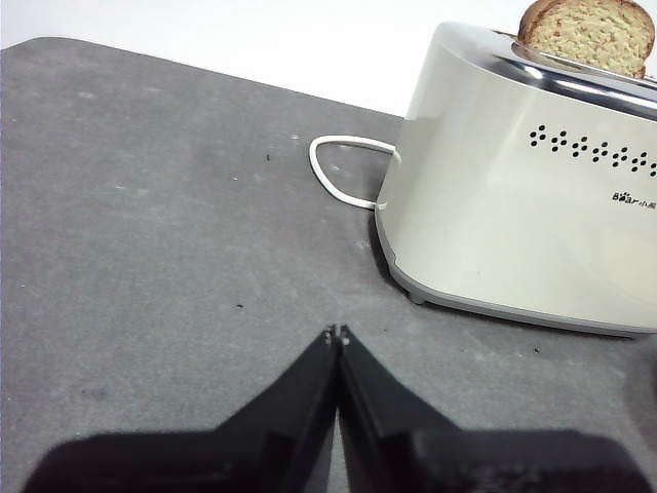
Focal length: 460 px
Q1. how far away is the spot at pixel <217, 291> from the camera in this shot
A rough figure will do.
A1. roughly 0.31 m

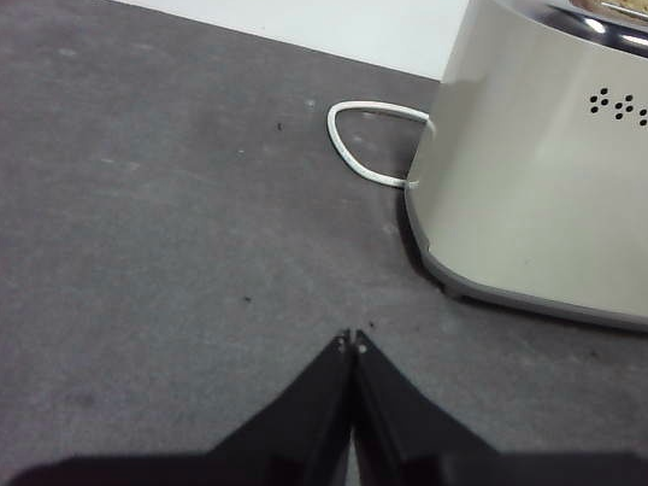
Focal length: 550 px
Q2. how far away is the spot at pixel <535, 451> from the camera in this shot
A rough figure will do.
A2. roughly 0.27 m

